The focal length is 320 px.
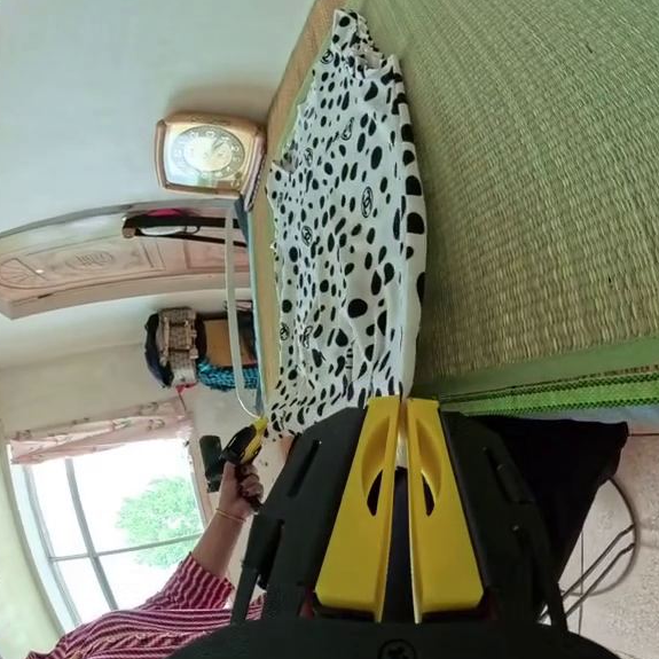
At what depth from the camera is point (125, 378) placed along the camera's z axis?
9.299ft

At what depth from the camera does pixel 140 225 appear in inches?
54.43

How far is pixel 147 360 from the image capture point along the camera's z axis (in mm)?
2252

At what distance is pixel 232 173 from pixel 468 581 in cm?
140.2

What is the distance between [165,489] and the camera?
9.355ft

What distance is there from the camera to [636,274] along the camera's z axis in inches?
4.26

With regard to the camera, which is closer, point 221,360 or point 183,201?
point 183,201

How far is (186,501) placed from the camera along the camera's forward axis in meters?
2.88

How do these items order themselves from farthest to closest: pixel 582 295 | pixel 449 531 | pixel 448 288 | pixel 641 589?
pixel 641 589, pixel 448 288, pixel 582 295, pixel 449 531

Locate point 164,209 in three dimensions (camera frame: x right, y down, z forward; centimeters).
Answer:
(-76.0, -57.1, 139.2)

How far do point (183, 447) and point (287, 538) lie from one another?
336.9cm

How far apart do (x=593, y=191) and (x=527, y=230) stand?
0.05 meters

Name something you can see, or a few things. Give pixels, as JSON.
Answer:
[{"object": "mat", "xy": [648, 136]}, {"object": "shirt", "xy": [350, 217]}]

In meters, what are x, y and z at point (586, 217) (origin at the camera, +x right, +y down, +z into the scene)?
(0.131, -0.070, 0.136)

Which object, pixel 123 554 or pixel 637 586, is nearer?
pixel 637 586

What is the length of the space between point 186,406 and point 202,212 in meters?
2.05

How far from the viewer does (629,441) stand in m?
0.45

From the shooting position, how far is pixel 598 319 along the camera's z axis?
0.12m
